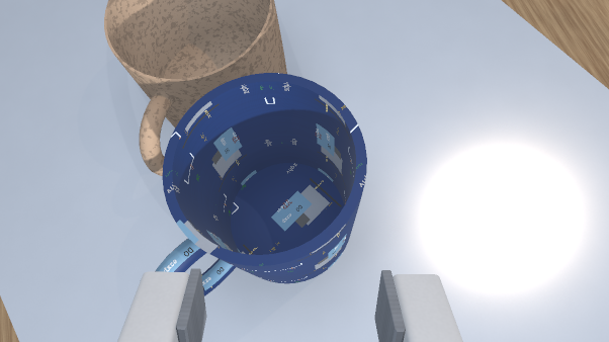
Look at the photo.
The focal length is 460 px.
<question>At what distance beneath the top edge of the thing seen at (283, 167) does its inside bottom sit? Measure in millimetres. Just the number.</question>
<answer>86</answer>
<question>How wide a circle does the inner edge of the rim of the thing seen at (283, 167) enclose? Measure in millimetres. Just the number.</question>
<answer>75</answer>
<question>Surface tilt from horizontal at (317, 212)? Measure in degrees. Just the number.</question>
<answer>0</answer>
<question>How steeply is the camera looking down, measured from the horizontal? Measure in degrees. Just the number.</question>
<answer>69</answer>
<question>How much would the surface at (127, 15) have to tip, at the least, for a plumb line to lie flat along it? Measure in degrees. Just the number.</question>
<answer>0</answer>
